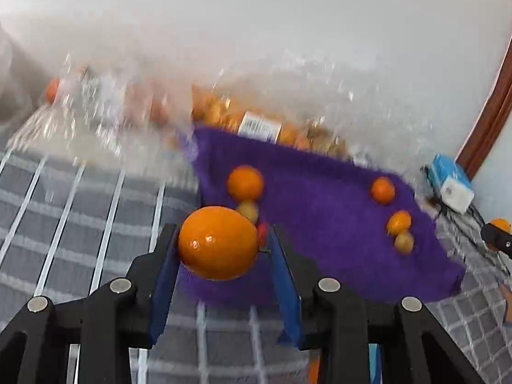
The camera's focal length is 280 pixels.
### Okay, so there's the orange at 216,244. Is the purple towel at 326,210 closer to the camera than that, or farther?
Farther

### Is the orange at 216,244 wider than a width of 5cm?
No

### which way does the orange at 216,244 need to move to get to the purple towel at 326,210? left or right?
Right

